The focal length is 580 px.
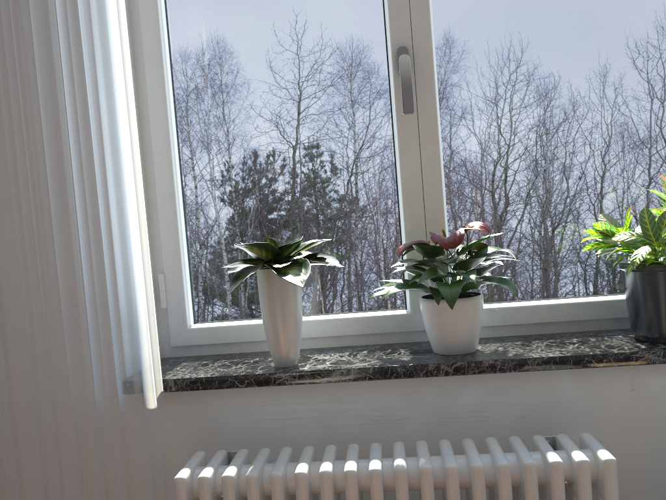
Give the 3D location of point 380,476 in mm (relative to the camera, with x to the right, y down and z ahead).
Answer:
(93, 423, 1126)

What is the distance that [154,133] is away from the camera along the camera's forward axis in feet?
5.17

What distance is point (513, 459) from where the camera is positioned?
3.78 ft

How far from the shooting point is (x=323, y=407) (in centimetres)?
135

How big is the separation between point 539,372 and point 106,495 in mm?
1028

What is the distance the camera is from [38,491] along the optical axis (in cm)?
136

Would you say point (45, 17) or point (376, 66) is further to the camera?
point (376, 66)

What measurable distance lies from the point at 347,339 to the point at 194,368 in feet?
1.34

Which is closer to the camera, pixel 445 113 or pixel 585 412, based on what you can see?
pixel 585 412

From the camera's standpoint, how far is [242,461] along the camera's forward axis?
1.23 meters

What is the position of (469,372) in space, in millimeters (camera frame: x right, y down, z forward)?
(306, 250, 1288)

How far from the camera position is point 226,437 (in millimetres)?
1376

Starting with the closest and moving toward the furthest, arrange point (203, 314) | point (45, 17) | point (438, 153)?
point (45, 17) < point (438, 153) < point (203, 314)

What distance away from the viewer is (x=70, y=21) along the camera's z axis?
1279 mm

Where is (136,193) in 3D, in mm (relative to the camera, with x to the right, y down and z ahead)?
(-441, -151, 1296)

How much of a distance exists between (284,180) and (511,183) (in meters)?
0.61

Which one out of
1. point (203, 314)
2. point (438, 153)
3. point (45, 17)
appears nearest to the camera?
point (45, 17)

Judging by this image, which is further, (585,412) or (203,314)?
(203,314)

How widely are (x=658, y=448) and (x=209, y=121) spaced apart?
138 centimetres

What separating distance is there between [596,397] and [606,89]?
0.79 m

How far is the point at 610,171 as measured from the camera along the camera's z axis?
151 centimetres

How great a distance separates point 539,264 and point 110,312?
109cm

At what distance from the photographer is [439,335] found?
1.36 m
